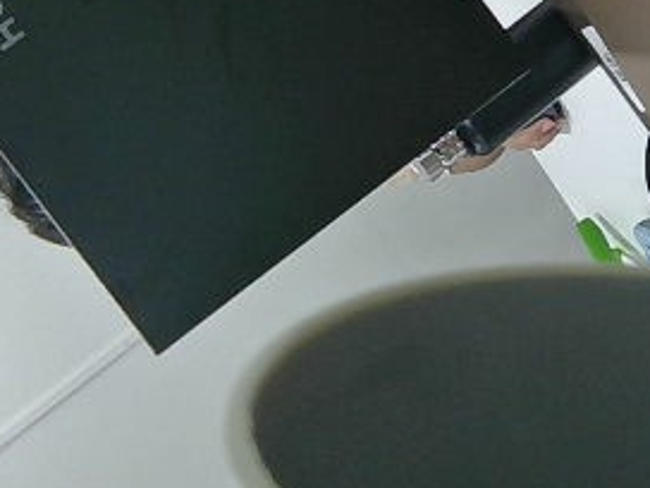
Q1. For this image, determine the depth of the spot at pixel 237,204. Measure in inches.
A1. I'd estimate 29.0 inches.

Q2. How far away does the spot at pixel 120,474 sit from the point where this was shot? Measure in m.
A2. I'd estimate 2.678 meters.

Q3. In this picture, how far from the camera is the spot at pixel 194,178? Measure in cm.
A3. About 73.5 centimeters.

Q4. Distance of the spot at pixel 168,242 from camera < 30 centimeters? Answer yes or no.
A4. No

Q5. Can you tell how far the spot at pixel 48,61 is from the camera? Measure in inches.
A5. The camera is 29.1 inches from the spot at pixel 48,61.

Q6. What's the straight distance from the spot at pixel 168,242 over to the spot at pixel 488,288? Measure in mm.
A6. Roughly 591 millimeters.

